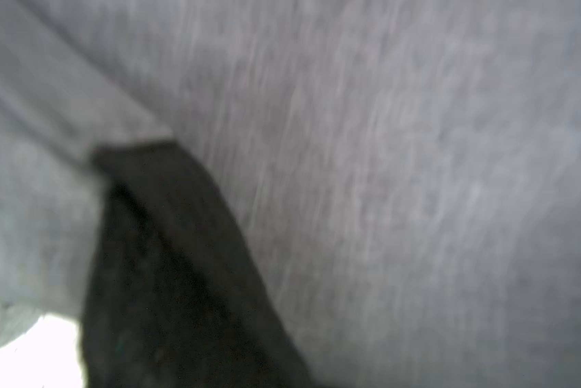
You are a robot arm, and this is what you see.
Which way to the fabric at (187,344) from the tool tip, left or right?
left

